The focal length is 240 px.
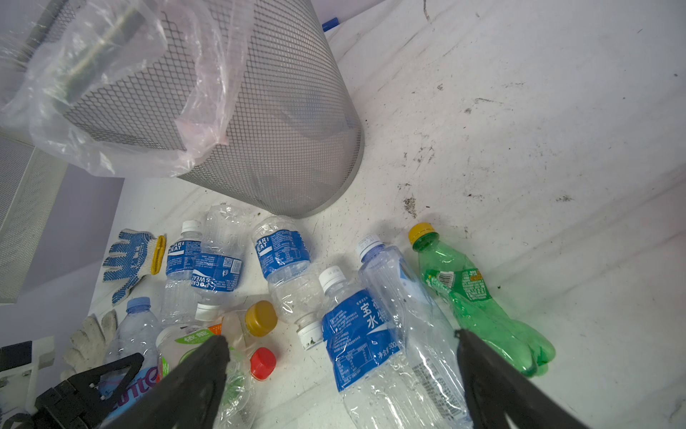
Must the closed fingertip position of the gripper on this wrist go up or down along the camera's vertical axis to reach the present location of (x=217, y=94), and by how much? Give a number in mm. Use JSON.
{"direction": "up", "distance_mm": 118}

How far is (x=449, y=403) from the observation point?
200mm

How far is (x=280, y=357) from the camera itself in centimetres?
33.0

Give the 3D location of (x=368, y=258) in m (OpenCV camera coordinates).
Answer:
(0.033, 0.055, 0.278)

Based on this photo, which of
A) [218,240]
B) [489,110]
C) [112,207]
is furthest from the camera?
[112,207]

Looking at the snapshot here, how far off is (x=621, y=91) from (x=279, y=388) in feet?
1.684

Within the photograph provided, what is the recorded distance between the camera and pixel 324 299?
0.304 m

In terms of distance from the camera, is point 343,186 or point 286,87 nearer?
point 286,87

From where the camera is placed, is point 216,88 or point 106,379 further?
point 106,379

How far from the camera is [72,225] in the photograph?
0.596 metres

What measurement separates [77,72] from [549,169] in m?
0.383

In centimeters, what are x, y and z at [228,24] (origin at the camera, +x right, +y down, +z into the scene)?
(-6.4, -9.8, 13.8)

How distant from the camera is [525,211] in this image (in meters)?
0.261

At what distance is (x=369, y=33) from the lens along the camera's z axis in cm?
43.8

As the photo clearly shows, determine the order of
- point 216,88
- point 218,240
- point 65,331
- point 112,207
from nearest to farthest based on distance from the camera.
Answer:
point 216,88 < point 218,240 < point 65,331 < point 112,207

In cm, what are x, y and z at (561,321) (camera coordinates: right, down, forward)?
(20.7, 9.9, 22.4)

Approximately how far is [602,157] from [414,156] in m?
0.189

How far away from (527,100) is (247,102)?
32.3 centimetres

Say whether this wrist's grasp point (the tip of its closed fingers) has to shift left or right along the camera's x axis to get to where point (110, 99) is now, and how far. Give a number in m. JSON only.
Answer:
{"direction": "left", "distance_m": 0.118}

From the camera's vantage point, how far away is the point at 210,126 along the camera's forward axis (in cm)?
16.3

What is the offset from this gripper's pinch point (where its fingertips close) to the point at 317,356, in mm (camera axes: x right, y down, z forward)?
(-27, 129, 216)

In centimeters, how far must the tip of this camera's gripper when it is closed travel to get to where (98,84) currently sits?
15.8

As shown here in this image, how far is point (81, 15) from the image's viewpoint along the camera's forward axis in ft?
0.342

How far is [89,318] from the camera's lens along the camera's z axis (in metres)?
0.540

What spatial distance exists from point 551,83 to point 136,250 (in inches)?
31.01

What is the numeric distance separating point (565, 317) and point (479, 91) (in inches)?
10.29

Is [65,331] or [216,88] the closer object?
[216,88]
